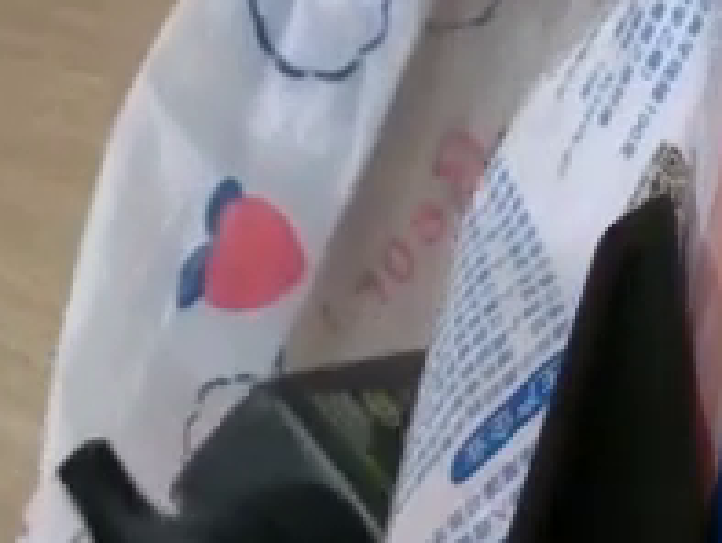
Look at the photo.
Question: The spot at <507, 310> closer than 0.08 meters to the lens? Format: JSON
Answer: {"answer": false}

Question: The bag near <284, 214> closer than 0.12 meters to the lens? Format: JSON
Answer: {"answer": false}

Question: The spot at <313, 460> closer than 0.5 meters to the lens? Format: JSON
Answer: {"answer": true}

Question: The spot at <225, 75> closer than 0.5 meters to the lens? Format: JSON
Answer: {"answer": true}

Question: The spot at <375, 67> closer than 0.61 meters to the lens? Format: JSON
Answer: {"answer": true}

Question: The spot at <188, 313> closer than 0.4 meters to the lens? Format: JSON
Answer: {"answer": true}

